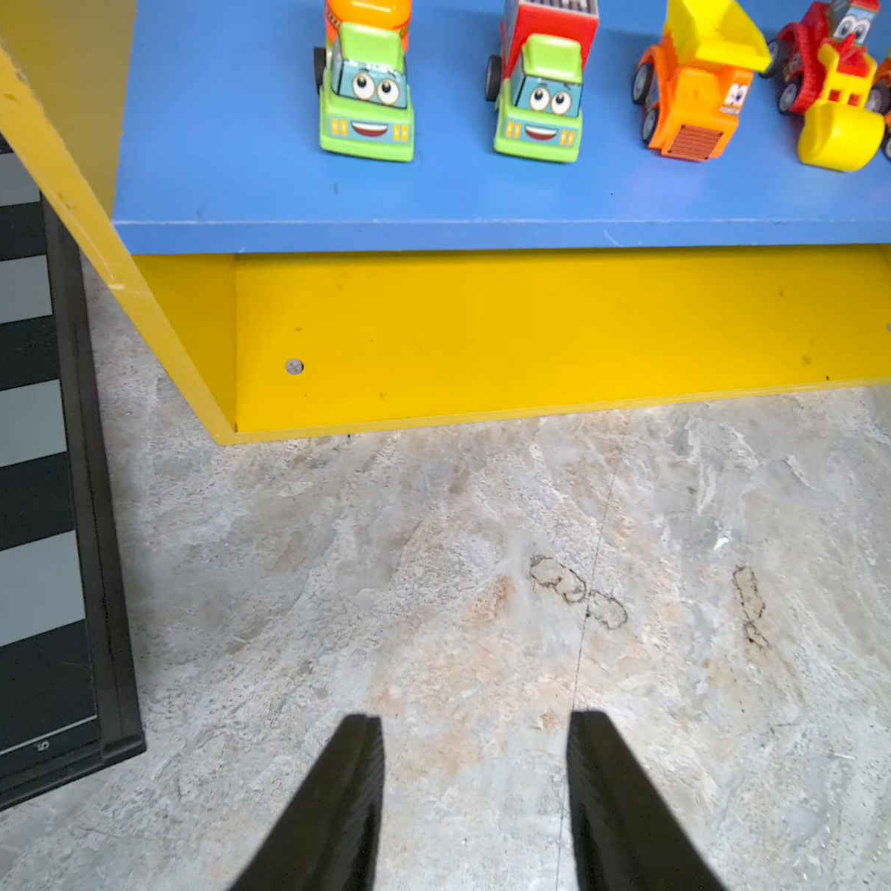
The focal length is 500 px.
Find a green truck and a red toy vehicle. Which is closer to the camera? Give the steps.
Green truck: pixel (367, 109), depth ≈ 15.3 cm
Red toy vehicle: pixel (793, 47), depth ≈ 21.7 cm
Comparison: 15.3 < 21.7
Closer to the camera: green truck
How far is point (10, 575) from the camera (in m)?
0.20
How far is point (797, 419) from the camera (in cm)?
33.9
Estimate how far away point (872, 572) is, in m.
0.30
